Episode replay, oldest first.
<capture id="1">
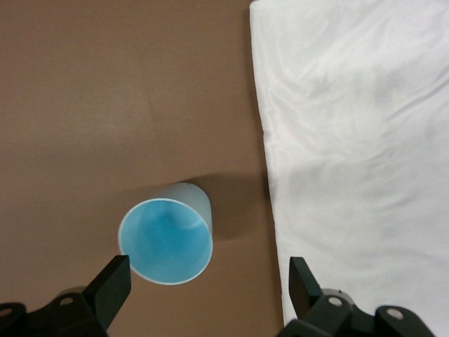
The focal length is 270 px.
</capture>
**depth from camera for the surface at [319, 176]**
27.4 centimeters

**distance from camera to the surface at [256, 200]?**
29.1 centimeters

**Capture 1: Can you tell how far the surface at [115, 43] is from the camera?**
26.0 centimeters

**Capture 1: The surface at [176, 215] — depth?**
29.9 centimeters

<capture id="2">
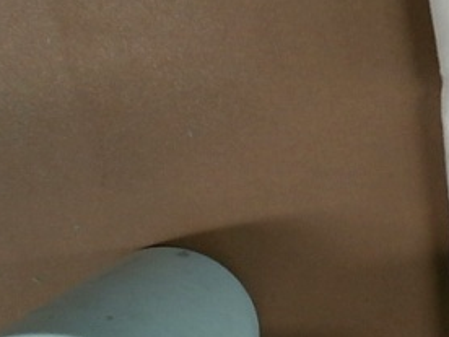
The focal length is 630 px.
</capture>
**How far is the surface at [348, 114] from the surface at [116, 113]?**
7.1 centimeters

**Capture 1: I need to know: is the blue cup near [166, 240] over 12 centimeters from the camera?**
yes

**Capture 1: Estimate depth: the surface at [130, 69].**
26.5 centimeters

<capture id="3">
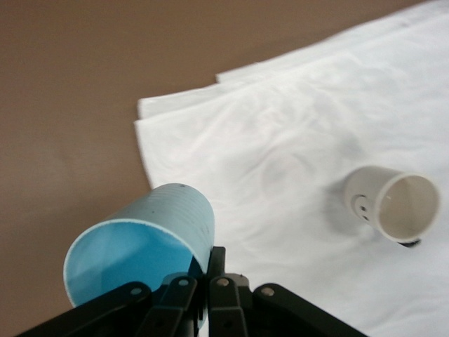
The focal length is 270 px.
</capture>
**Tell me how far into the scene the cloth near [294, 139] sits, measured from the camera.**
40.7 centimeters

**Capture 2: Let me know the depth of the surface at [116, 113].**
20.1 centimeters

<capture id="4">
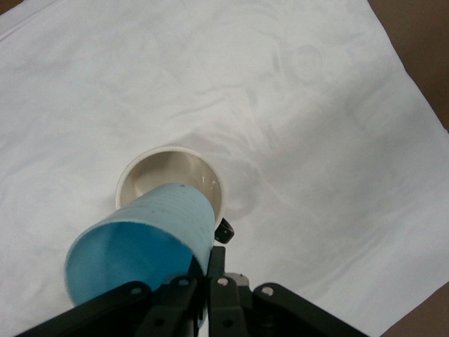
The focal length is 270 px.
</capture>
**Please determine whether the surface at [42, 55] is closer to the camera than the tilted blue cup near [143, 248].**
no

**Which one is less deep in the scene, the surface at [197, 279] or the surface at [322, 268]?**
the surface at [197, 279]

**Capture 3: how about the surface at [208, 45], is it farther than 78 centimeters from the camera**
no

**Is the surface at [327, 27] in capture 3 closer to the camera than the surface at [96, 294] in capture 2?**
no

